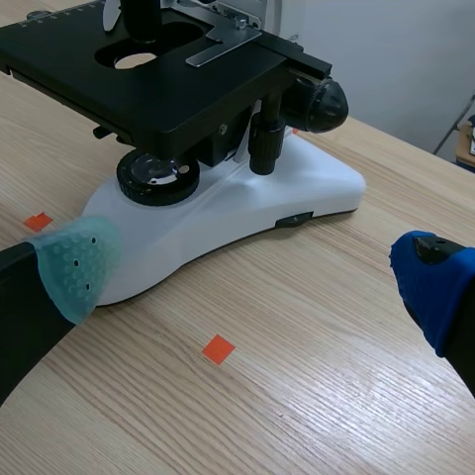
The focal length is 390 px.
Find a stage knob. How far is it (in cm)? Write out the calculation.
Position in the image: (267, 143)
Edges: (249, 131), (283, 135)
Size in the image = √((283 − 249)² + (135 − 131)²) = 34 px
True size ≈ 2.7 cm
Distance from the camera = focal length × true size / size in the image = 390 × 2.7 / 34 = 31.0 cm
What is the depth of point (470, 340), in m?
0.09
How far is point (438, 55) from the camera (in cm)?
121.0
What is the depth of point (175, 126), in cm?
18.9
